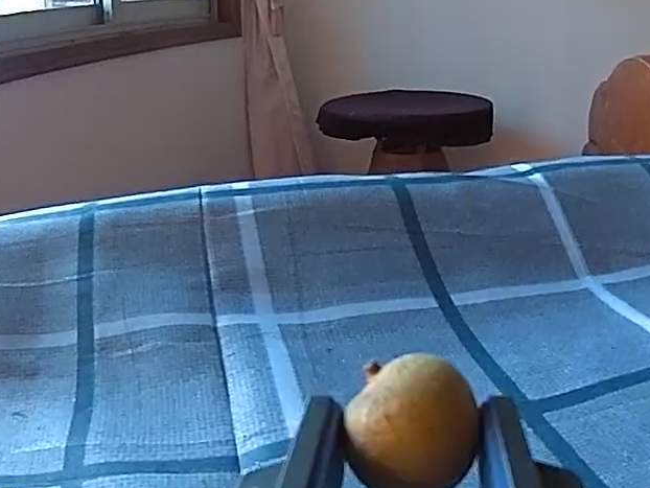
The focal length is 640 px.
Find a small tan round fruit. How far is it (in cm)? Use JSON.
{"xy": [413, 423], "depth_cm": 10.7}
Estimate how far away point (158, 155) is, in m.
1.812
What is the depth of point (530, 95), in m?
2.415
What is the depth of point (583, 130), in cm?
242.5
